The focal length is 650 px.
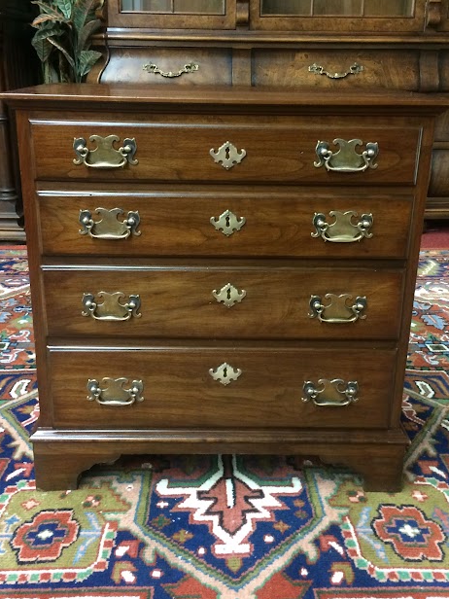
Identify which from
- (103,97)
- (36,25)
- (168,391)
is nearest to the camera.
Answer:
(103,97)

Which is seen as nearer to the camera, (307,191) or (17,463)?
(307,191)

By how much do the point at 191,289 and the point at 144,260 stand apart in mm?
115

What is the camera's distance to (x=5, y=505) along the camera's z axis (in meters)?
1.41

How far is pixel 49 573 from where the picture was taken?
4.03 ft

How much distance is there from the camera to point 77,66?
3.07 meters

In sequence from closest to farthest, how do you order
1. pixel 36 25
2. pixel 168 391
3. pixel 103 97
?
pixel 103 97 → pixel 168 391 → pixel 36 25

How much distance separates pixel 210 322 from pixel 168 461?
1.35 ft

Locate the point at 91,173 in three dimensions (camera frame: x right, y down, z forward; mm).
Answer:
(-260, -246, 1262)

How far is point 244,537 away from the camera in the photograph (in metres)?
1.33

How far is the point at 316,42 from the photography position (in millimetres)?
3094

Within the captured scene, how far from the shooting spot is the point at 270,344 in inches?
54.6

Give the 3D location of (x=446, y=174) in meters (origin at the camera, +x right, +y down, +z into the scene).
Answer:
(1.17, -0.66, 3.40)

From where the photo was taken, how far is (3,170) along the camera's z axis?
318cm

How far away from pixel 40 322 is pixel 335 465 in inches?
29.7

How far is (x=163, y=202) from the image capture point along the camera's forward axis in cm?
128

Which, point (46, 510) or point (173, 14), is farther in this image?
point (173, 14)

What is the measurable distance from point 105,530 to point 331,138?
914 millimetres

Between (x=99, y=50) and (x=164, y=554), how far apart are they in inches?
99.3

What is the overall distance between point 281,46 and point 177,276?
84.8 inches

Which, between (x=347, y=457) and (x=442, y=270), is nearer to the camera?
(x=347, y=457)

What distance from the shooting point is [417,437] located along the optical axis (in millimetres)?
1703

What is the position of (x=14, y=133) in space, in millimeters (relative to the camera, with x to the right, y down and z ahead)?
(-1054, -830, 3222)
